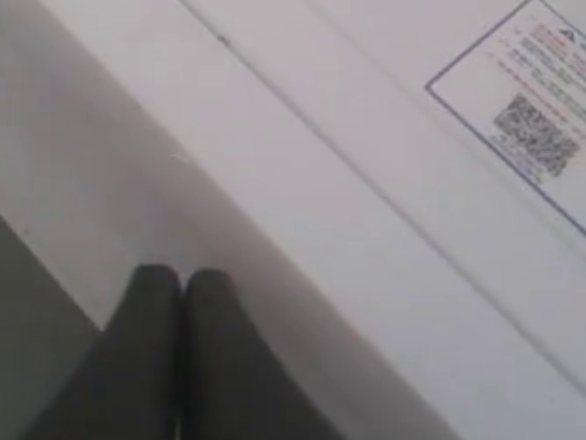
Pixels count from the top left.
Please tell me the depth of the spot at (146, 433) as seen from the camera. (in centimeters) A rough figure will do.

That's 8 cm.

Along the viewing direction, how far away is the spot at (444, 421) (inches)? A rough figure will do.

Approximately 5 in.

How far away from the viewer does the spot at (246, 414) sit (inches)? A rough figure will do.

3 in from the camera.

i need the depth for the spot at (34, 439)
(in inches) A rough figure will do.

3 in, roughly.

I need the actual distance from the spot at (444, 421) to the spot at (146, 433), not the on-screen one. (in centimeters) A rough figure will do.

Looks like 5 cm.

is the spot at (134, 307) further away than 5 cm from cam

yes

